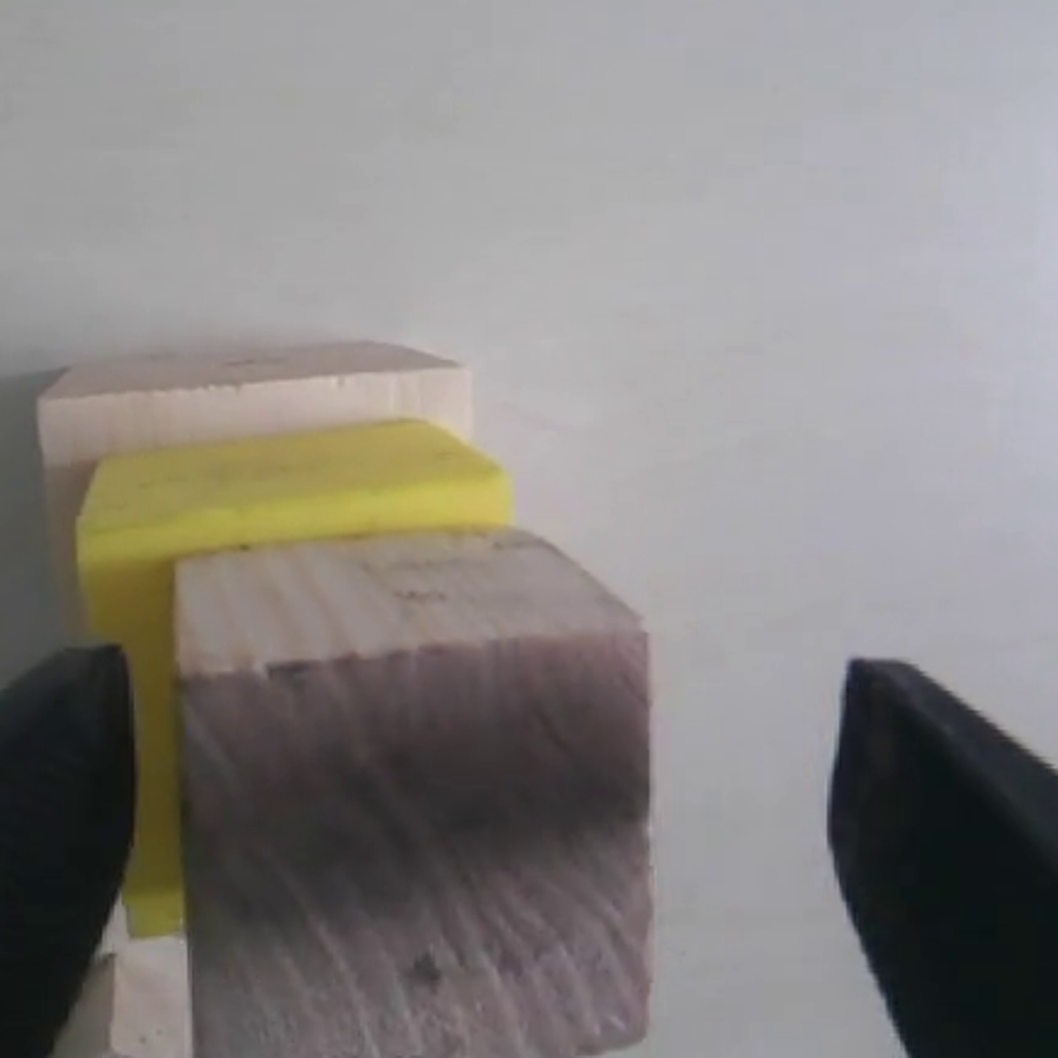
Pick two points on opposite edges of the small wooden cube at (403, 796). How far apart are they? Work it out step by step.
Physical span ~ 5.0 cm
Opposite edges: (185, 799), (647, 793)
Span in the image = sqrt((647 - 185)**2 + (799 - 793)**2) = 462 px
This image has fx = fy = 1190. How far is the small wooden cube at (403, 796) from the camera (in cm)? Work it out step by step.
Distance from the camera = focal length * physical span / span in the image = 1190 * 5.0 / 462 = 12.9 cm
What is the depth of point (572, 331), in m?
0.32
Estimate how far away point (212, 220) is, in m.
0.29
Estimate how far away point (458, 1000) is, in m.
0.13
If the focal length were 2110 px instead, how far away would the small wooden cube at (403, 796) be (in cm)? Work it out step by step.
Distance from the camera = focal length * physical span / span in the image = 2110 * 5.0 / 462 = 22.8 cm
